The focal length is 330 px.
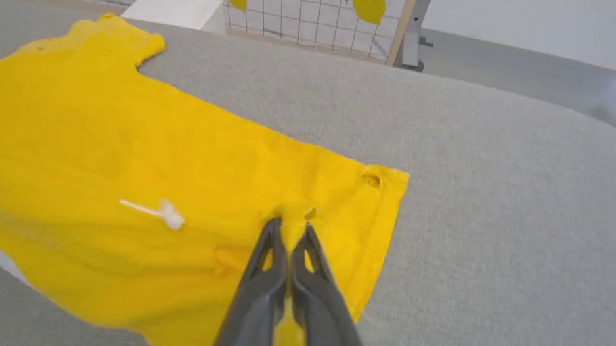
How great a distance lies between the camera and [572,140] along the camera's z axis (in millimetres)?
379

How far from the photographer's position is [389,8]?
82.2cm

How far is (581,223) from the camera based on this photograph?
0.310m

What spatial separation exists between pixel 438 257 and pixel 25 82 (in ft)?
1.413

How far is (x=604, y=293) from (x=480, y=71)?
35.42 inches

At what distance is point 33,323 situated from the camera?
0.208m

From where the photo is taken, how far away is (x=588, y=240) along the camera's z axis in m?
0.301

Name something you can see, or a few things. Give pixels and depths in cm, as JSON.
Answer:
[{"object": "shirt", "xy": [126, 158], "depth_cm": 28.2}]

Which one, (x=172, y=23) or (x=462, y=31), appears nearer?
(x=172, y=23)

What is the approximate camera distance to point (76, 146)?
0.941 feet

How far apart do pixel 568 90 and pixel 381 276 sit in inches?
42.13

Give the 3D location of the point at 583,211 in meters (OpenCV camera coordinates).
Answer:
(0.248, 0.035, 0.319)

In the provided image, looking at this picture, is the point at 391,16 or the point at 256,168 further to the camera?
the point at 391,16

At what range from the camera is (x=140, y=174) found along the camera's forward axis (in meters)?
0.275

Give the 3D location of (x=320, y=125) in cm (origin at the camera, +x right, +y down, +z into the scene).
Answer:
(1.3, -4.6, 34.1)

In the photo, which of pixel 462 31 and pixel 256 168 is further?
pixel 462 31

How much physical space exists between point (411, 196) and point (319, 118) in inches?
4.65

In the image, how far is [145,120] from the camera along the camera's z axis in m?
0.312
